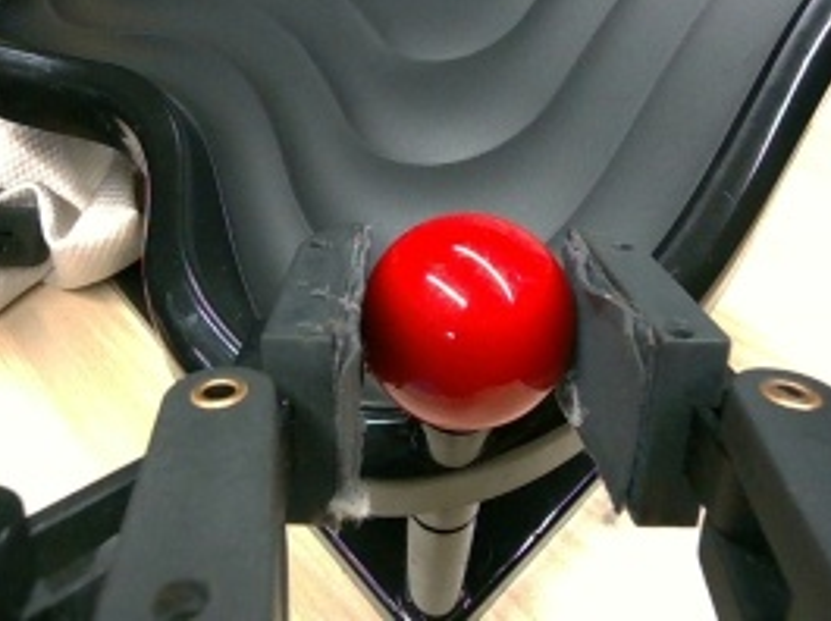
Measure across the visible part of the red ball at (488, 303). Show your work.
Real size ≈ 2.9 cm
Edge pixels: (387, 389), (550, 251)
Apparent size = √((550 − 387)² + (389 − 251)²) = 214 px
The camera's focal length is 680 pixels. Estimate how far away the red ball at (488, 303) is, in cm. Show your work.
Distance from the camera = focal length × real size / apparent size = 680 × 2.9 / 214 = 9.2 cm
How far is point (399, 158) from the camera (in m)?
0.16
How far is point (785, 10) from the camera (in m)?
0.14
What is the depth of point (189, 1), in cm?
20.5
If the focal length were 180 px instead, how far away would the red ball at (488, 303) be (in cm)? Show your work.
Distance from the camera = focal length × real size / apparent size = 180 × 2.9 / 214 = 2.4 cm
